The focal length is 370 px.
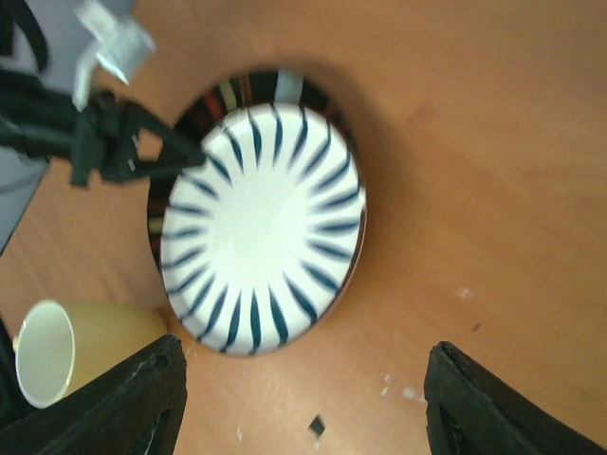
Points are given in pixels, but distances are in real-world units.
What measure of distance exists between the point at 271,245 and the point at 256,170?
0.069 meters

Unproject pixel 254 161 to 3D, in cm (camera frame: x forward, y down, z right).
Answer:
(32.3, -5.6, -4.2)

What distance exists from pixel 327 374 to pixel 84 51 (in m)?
0.558

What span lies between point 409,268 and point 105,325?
250 mm

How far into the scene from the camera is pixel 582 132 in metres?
0.230

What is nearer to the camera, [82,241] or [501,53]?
[501,53]

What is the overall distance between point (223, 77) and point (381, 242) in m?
0.244

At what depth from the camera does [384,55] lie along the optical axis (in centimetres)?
30.3

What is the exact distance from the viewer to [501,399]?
0.062 metres

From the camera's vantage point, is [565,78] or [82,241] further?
[82,241]

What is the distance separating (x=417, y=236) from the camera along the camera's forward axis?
26.9cm

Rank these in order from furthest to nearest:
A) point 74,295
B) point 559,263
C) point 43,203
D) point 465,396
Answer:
point 43,203 → point 74,295 → point 559,263 → point 465,396

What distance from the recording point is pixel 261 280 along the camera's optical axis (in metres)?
0.295

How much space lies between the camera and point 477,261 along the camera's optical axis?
0.814 feet

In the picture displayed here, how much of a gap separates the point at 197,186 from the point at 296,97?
120mm

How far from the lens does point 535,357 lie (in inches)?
8.86

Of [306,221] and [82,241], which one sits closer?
[306,221]

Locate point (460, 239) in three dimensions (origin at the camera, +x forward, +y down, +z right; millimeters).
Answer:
(255, 9, 108)

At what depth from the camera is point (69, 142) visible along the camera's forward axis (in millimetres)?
289

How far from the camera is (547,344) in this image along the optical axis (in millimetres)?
223

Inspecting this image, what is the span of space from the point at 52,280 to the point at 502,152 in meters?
0.530

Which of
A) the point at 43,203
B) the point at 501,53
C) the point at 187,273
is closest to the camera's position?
the point at 501,53

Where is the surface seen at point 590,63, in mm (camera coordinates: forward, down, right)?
(234, -103, 183)
